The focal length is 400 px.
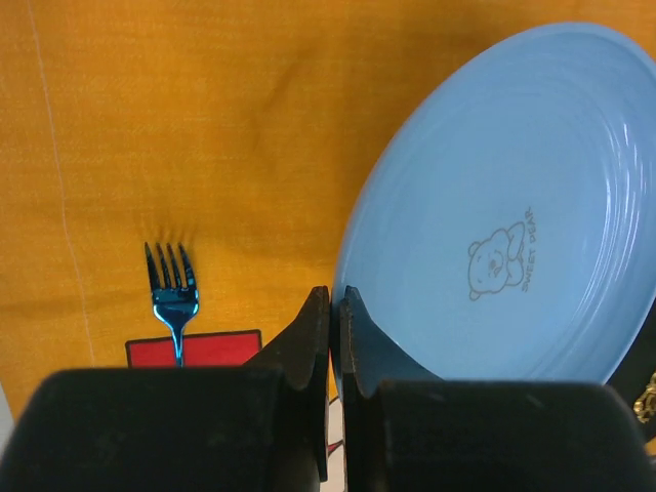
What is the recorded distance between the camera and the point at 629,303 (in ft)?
0.728

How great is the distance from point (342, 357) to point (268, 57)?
15.3 centimetres

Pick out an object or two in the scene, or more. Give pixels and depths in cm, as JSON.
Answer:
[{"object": "plate", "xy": [502, 215], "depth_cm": 18.1}]

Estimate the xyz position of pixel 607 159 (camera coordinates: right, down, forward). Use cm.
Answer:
(13.5, -4.3, 19.5)

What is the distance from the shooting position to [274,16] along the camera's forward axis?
0.179 metres

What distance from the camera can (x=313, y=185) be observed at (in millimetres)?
210

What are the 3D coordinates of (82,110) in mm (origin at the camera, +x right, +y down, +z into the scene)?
(-112, -61, 177)

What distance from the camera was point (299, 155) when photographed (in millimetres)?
203

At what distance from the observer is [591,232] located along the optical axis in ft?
0.690

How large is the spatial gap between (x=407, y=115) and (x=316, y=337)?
0.491ft

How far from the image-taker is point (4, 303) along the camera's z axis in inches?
7.83

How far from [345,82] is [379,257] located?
0.095 metres

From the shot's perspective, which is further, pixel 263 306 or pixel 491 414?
pixel 263 306

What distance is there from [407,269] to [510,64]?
0.285ft

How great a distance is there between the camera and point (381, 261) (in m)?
0.156

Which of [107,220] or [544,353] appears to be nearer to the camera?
[107,220]

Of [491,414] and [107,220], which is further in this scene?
[107,220]

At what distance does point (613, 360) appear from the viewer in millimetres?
223
